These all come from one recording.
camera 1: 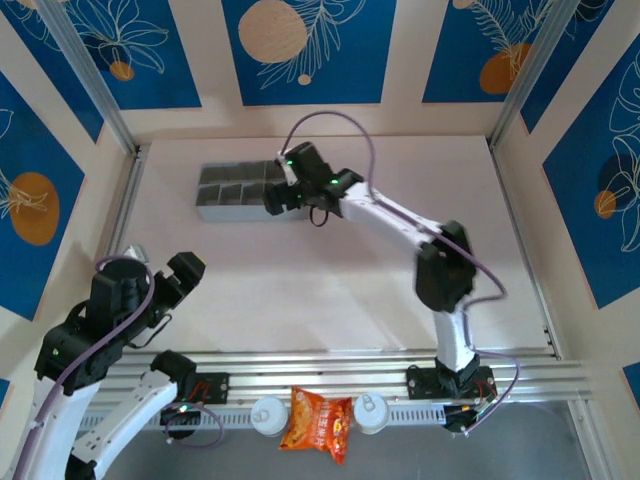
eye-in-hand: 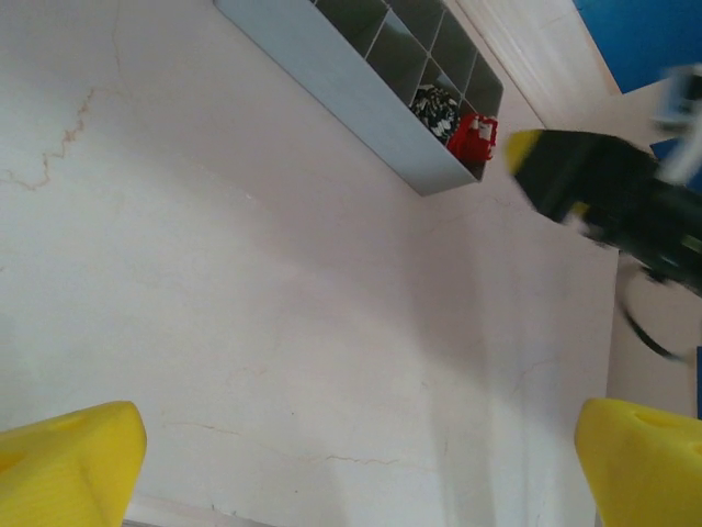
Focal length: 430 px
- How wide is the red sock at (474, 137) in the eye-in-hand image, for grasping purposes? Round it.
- around 0.05 meters
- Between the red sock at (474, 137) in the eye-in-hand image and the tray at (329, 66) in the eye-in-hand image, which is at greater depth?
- the red sock
